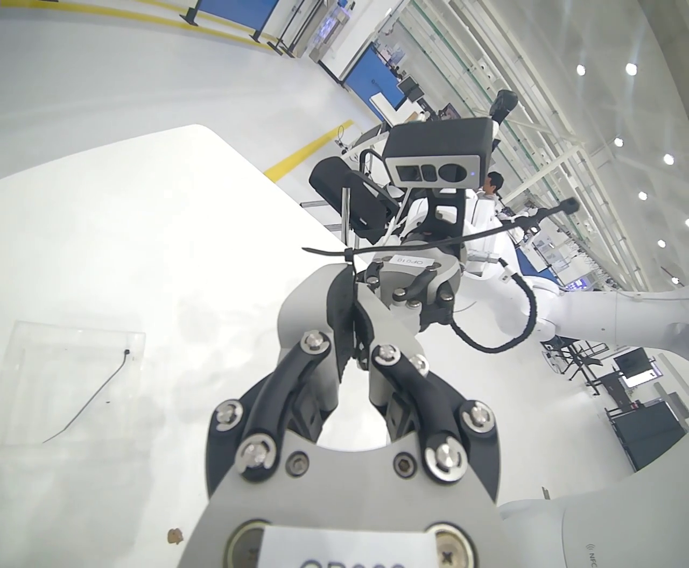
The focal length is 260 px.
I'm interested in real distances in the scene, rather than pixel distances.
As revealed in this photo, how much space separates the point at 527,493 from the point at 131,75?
12.961 ft

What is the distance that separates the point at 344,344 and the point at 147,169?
445mm

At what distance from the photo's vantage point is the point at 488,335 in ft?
10.119

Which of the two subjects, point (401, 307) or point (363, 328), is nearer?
point (363, 328)

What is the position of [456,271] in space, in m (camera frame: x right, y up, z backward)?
(0.079, 0.009, -0.192)

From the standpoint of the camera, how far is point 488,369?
2627 mm

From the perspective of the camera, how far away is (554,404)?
3.013m

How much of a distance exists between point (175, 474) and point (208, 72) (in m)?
2.813

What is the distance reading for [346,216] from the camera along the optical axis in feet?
3.658

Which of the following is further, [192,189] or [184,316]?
[192,189]

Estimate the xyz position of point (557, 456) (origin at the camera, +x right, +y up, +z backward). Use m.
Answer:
(2.049, -1.713, -2.385)

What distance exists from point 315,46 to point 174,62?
11.269 ft

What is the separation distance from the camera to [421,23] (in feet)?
13.781

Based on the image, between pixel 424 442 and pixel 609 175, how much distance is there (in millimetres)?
6562

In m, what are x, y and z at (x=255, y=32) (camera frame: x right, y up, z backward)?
(-1.189, 3.133, -2.999)

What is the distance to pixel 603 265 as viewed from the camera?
4.459 metres

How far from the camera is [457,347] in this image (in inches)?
98.73

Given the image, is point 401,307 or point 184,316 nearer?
point 401,307

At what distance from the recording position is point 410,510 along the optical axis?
5.2cm

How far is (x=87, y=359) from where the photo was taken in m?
0.221

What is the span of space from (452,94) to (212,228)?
599.2 cm

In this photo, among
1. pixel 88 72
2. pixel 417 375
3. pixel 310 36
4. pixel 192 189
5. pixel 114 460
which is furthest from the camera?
pixel 310 36

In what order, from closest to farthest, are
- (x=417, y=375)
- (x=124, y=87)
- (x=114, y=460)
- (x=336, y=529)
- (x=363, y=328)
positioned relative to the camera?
(x=336, y=529), (x=417, y=375), (x=363, y=328), (x=114, y=460), (x=124, y=87)
